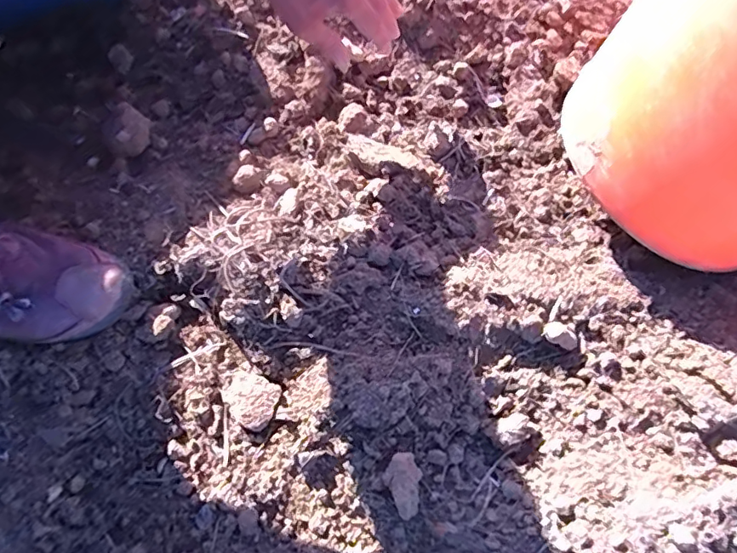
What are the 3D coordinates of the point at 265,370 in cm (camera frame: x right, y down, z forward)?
(-8.7, 7.9, 44.0)

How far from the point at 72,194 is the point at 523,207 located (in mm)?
442

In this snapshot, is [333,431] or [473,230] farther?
[473,230]

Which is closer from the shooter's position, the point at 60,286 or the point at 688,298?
the point at 60,286

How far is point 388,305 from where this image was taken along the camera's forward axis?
1.501 ft

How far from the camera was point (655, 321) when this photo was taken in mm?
454

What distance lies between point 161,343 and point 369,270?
0.189m

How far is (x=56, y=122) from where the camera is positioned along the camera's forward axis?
55.7cm

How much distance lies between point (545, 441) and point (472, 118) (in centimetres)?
34.1

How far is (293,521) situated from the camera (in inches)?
15.76

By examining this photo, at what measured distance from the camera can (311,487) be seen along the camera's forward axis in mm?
403

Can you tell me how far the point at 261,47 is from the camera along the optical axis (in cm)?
57.7

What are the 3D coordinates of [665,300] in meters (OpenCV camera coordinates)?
(0.260, 0.021, 0.459)

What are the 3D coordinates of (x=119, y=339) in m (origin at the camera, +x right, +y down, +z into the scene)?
(-0.207, 0.053, 0.435)

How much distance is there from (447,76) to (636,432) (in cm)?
40.1

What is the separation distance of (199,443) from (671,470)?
0.375m

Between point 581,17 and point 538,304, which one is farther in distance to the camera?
point 581,17

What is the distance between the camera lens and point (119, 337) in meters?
0.436

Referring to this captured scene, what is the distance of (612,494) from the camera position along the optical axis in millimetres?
397

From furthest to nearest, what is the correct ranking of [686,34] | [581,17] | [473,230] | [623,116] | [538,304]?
[581,17], [473,230], [538,304], [623,116], [686,34]

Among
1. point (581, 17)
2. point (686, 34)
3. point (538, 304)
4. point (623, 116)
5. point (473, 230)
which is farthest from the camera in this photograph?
point (581, 17)

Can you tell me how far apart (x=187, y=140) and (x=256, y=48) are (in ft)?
0.433

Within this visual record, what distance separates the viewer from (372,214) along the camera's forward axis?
0.503 metres
